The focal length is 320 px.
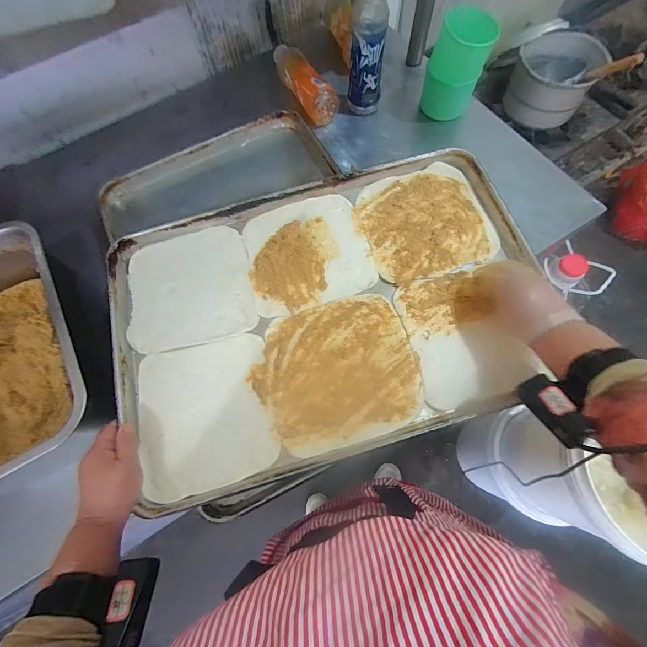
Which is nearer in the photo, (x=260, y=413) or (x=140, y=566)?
(x=140, y=566)

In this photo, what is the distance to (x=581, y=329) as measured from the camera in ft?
1.10

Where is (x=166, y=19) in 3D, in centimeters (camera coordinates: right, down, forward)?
(-33.3, -64.7, 68.5)

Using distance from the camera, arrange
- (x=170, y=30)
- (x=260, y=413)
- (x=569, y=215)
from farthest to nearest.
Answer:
(x=170, y=30)
(x=569, y=215)
(x=260, y=413)

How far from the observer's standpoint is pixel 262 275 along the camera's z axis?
0.49m

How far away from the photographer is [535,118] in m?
1.20

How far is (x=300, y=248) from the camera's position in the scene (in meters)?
0.49

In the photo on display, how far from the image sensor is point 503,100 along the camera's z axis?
4.059 feet

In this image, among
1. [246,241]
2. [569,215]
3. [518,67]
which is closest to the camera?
[246,241]

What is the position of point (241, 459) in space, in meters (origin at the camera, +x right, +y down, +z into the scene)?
(-0.104, 0.174, 0.411)

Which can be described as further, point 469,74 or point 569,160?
point 569,160

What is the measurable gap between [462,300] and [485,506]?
100.0 centimetres

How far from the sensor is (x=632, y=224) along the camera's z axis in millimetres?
1364

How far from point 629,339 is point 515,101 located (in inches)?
39.80

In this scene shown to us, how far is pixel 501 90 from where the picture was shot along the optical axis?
4.042 ft

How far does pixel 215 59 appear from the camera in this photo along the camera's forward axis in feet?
2.62

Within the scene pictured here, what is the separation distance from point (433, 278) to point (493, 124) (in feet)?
1.51

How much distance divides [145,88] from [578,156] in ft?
4.82

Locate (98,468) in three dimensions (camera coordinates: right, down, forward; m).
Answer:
(-0.249, 0.160, 0.357)

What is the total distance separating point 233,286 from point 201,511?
11.95 inches

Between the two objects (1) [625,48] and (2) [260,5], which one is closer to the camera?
(2) [260,5]

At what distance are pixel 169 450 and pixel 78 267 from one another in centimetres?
64.6

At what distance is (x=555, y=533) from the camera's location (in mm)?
977
